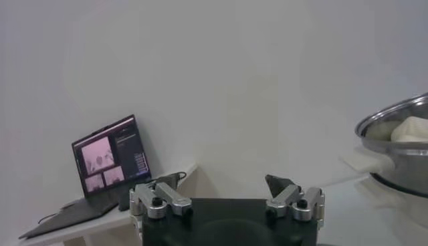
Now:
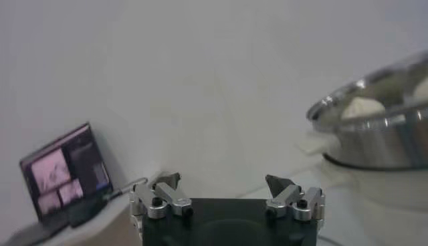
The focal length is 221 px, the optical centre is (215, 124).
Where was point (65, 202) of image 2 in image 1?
[108, 184]
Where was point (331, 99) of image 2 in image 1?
[382, 114]
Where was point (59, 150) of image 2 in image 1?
[106, 137]
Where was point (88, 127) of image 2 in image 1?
[133, 119]
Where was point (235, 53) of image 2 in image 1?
[280, 58]
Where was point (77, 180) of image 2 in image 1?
[119, 166]
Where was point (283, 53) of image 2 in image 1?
[331, 60]
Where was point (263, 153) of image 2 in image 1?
[299, 159]
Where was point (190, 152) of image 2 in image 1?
[226, 151]
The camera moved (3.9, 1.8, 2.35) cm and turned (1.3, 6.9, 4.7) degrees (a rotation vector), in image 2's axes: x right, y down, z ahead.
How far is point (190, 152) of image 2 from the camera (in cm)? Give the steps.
Same point in image 1: (226, 151)
Lens distortion: small
With the camera's turn undone = (226, 151) rotated by (-1.3, -6.9, -4.7) degrees = (202, 156)
Parallax in x = 202 - 190 = 12 px
Pixels from centre = 202 - 215 = -13 px
Depth = (focal length * move right - pixels from centre * move ahead) / parallax = (221 * 3.9 - (-13) * 2.35) / 12 = (861.9 - (-30.55)) / 12 = 892.45 / 12 = 74.4 cm
